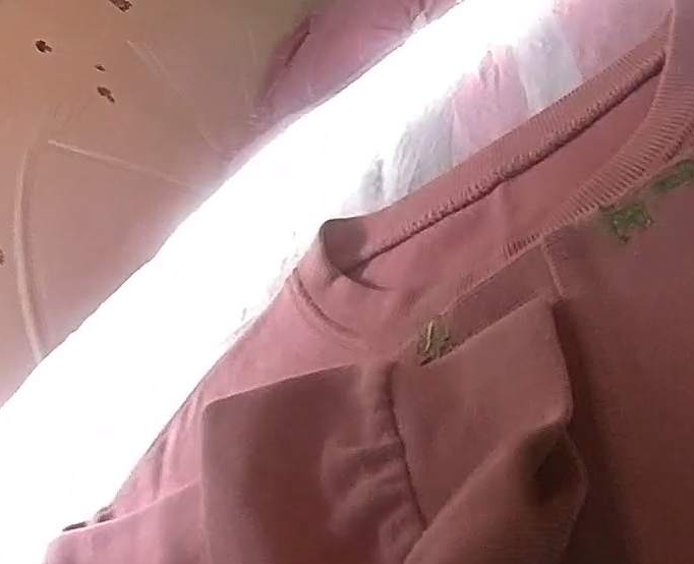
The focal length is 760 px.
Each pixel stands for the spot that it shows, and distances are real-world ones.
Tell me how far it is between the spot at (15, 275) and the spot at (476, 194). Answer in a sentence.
My estimate is 100.7 cm.
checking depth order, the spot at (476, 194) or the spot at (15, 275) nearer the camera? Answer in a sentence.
The spot at (476, 194) sits closer.
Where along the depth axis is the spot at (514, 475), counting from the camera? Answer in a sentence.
It's roughly 13.7 cm from the lens.
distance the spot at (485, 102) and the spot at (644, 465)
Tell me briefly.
roughly 20.2 cm
